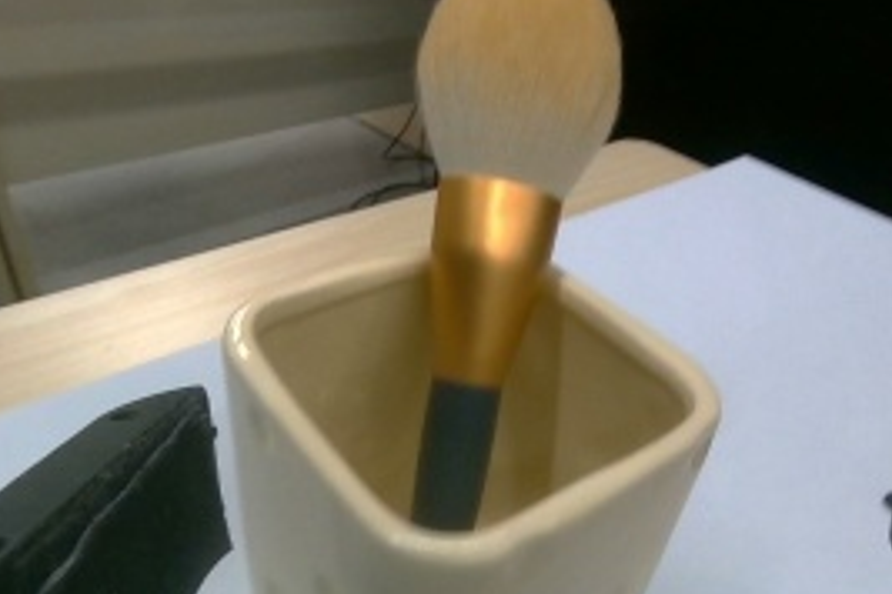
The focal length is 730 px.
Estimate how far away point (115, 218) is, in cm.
152.0
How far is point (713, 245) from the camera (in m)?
0.441
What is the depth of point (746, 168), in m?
0.548
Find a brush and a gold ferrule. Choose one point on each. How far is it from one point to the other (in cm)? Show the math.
Brush: at (519, 58), depth ≈ 14.9 cm
Gold ferrule: at (499, 218), depth ≈ 15.9 cm
Difference across the image ≈ 3.1 cm
Depth difference = 15.9 − 14.9 = 1.0 cm
Total distance = √(difference across the image² + depth difference²) = √(3.1² + 1.0²) = 3.3 cm
